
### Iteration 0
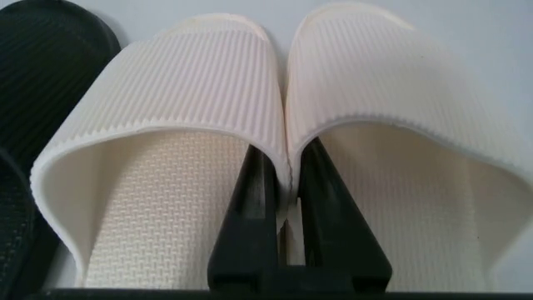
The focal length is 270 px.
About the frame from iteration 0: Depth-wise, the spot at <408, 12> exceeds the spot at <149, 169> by 3.7 centimetres.

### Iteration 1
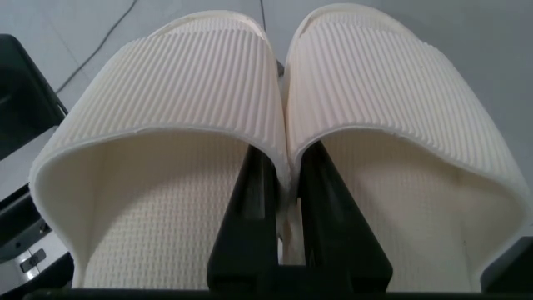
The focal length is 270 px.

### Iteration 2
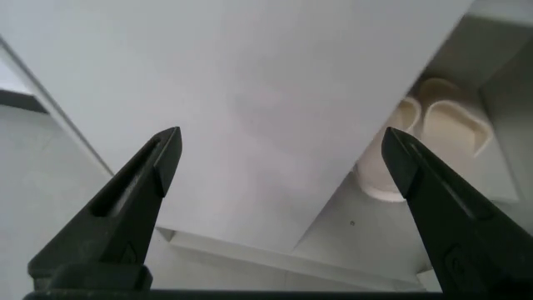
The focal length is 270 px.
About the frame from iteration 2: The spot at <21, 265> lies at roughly 59.3 centimetres from the camera.
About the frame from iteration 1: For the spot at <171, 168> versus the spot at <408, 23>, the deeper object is the spot at <408, 23>.
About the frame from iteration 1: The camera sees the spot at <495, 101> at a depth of 30.6 centimetres.
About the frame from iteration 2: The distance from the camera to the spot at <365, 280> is 47.7 centimetres.
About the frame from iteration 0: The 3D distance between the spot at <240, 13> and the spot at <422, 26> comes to 12.7 centimetres.
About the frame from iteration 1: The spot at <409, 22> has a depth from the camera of 37.1 centimetres.
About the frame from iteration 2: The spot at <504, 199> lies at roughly 34.0 centimetres from the camera.
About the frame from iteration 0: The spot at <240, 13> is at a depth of 18.0 centimetres.
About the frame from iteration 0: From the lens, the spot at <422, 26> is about 18.9 centimetres away.
